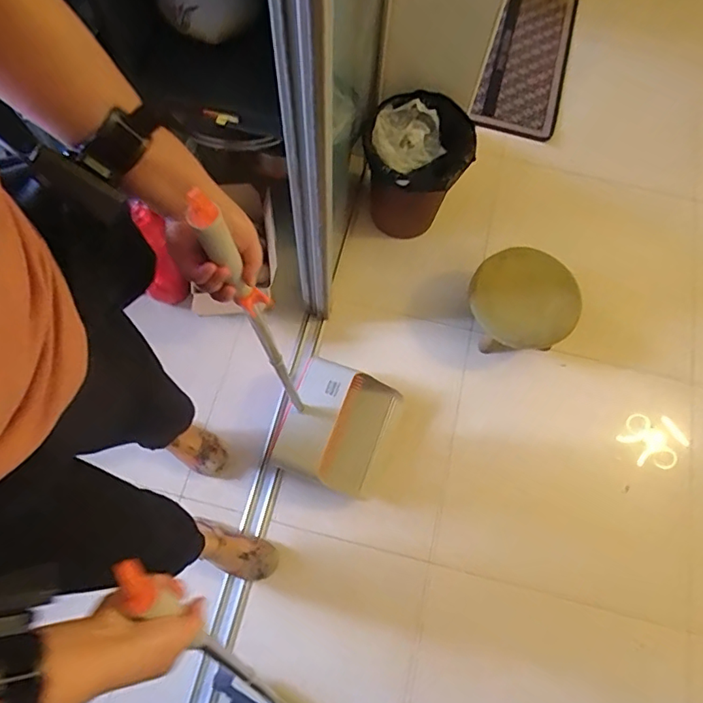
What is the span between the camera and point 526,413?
139.6 centimetres

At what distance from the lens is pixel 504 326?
134.1 cm

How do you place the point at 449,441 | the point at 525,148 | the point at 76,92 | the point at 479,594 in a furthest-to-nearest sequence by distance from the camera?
1. the point at 525,148
2. the point at 449,441
3. the point at 479,594
4. the point at 76,92

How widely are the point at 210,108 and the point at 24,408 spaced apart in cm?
91.4

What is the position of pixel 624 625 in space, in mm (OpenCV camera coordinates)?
(640, 643, 1211)

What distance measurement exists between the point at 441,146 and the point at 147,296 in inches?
34.31

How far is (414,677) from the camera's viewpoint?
1.155 m

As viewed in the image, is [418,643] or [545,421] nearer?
[418,643]

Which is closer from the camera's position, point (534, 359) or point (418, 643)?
point (418, 643)

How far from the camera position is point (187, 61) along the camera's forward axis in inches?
41.39

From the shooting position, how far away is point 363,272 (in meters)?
1.591

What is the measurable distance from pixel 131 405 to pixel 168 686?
73.7 centimetres

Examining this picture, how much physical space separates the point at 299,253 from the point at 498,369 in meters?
0.648

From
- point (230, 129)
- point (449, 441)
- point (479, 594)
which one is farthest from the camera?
point (449, 441)

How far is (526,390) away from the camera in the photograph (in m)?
1.415

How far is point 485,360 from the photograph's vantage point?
144.3 centimetres

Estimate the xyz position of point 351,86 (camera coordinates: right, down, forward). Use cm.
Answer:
(-0.1, -62.9, 122.5)

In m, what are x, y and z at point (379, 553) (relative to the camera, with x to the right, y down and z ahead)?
(0.067, 0.488, 1.249)

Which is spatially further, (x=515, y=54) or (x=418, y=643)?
(x=515, y=54)

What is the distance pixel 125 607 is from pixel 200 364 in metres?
1.042

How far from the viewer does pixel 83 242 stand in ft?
1.523

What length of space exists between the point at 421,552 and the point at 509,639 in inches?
10.95

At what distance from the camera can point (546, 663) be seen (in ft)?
3.908
